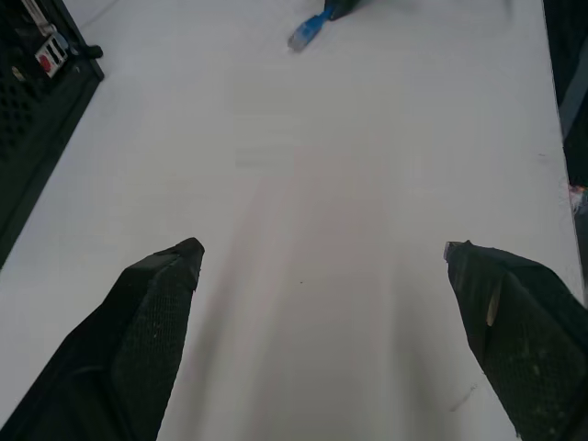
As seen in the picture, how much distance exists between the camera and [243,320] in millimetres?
151

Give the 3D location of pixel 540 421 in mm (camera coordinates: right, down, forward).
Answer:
(44, 35, 64)

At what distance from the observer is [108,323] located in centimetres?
6.2

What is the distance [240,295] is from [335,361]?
0.160ft

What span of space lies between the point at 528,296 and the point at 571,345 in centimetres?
1.1

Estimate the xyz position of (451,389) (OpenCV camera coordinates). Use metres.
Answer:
(0.056, 0.059, 0.128)

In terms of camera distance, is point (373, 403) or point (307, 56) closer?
point (373, 403)

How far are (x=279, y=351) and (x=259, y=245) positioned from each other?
5.0 cm

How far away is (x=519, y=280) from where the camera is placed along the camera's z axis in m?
0.069

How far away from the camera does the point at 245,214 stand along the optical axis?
182 millimetres

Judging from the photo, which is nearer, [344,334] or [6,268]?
[344,334]

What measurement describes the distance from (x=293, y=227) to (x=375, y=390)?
79mm

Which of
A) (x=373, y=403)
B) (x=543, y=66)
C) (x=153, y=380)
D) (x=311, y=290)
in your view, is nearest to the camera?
(x=153, y=380)

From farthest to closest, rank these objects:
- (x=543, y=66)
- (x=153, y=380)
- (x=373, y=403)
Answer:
(x=543, y=66) > (x=373, y=403) > (x=153, y=380)

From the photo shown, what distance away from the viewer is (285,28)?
0.286 m

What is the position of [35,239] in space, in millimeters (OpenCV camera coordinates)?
(-140, 9, 194)

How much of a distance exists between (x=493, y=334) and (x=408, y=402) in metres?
0.064

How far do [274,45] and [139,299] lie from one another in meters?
0.254

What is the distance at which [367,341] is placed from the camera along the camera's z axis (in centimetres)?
14.1

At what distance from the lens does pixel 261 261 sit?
16.6 centimetres

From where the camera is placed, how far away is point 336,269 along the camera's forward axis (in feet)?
0.524

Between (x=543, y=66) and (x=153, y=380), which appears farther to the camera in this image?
(x=543, y=66)

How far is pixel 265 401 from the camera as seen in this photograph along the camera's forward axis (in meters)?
0.131
